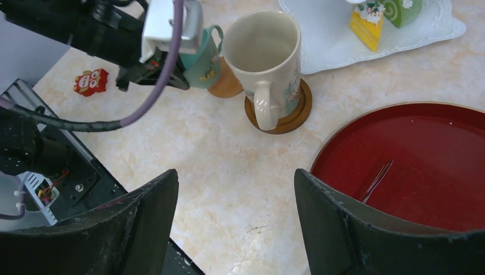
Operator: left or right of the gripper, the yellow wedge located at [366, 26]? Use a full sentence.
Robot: Compared with the jaws, the yellow wedge located at [366, 26] is off to the right.
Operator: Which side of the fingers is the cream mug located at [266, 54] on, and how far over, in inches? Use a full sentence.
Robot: The lateral move that lines the hand up with the cream mug located at [266, 54] is 1.5in right.
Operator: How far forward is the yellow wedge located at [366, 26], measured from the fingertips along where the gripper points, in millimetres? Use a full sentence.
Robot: The fingertips would come level with the yellow wedge located at [366, 26] after a forward move of 302mm.
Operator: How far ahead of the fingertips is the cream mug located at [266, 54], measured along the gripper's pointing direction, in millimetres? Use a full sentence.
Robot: In the gripper's forward direction, the gap from the tips to the cream mug located at [266, 54] measures 230mm.
